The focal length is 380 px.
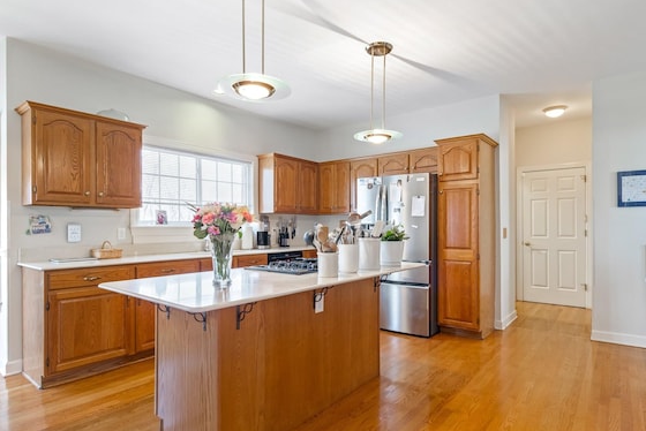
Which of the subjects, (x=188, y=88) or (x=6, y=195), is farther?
(x=188, y=88)

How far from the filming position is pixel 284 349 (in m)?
2.17

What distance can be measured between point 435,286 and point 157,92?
11.8ft

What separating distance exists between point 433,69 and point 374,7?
123cm

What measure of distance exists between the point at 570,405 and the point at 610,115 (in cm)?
288

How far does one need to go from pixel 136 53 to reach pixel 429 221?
3194mm

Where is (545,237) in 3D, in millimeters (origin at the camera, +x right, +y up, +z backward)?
(3286, -335, -5582)

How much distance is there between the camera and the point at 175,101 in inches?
165

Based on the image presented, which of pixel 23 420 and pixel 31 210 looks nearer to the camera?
pixel 23 420

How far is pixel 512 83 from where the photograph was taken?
3957mm

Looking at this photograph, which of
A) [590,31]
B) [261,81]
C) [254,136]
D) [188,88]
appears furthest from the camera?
[254,136]

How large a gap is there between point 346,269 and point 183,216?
8.52 ft

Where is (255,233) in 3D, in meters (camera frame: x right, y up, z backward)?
(-0.87, -0.24, -5.00)

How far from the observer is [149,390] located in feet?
9.07

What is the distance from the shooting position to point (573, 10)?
264 centimetres

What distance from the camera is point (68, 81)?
3.43 m

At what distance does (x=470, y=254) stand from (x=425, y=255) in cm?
46

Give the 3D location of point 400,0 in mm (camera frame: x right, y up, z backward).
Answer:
(511, 1406, -2534)

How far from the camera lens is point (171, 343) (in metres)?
2.07

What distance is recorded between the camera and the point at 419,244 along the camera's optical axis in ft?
13.6

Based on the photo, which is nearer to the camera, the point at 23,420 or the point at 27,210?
the point at 23,420

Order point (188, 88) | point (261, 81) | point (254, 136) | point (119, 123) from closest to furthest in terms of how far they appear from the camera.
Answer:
point (261, 81)
point (119, 123)
point (188, 88)
point (254, 136)

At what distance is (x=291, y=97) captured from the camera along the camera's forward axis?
447cm
